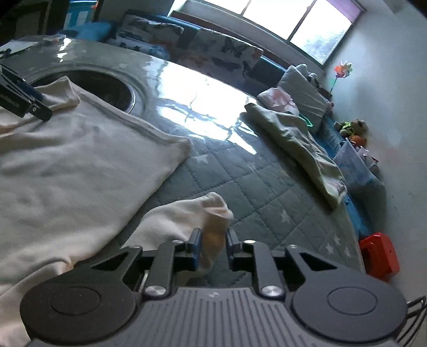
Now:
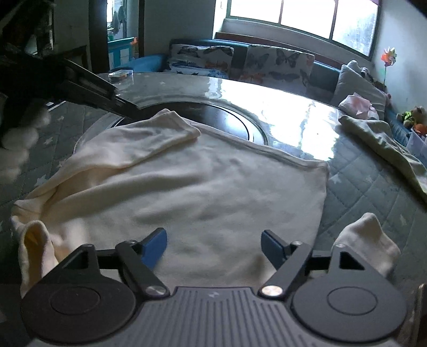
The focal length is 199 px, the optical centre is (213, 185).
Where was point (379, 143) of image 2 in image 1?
[283, 135]
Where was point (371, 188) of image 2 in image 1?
[249, 176]
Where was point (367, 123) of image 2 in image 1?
[276, 115]
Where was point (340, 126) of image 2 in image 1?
[245, 113]
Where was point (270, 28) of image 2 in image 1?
[230, 18]
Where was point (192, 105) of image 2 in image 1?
[94, 74]
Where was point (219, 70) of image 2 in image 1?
[163, 47]
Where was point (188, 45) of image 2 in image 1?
[141, 18]
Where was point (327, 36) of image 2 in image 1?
[286, 38]
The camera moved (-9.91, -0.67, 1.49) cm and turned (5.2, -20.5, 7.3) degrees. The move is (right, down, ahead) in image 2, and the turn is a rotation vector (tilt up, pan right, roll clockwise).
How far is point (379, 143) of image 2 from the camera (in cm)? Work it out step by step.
Same point in image 1: (283, 135)
Lens distortion: too large to triangulate
Estimated depth ≈ 31.9 cm
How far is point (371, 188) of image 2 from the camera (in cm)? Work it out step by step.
Same point in image 1: (249, 176)
Lens distortion: too large to triangulate
Estimated depth ≈ 24.5 cm
